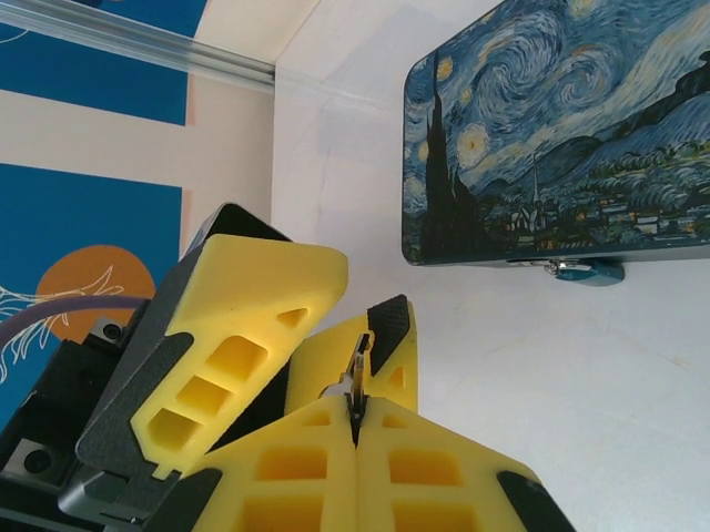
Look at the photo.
Q: How much more distant than the surface at column 404, row 157 is the surface at column 295, row 190? (Unit: metres) Leave out the unit.
A: 0.352
Q: what is distance of the padlock seen at column 588, row 269 to the camera
(Unit: metres) Leave out the unit.
A: 0.217
Q: Work out how far the padlock seen at column 588, row 269 is from the Starry Night tin seen at column 555, row 133. (Unit: metres) Leave out the unit.
A: 0.074
Q: Can you tell me whether the Starry Night tin seen at column 555, row 133 or the surface at column 244, row 72 is closer to the camera?
A: Starry Night tin seen at column 555, row 133
Q: What's the depth of the surface at column 256, row 255 in this frame? (Unit: metres) Leave out the unit.
A: 0.104
Q: Checking: how far is the surface at column 198, row 339 from my camera right now? (Unit: metres) Leave out the unit.
A: 0.092
Q: Looking at this photo, what's the depth of the surface at column 496, row 47? (Unit: metres) Leave out the unit.
A: 0.216
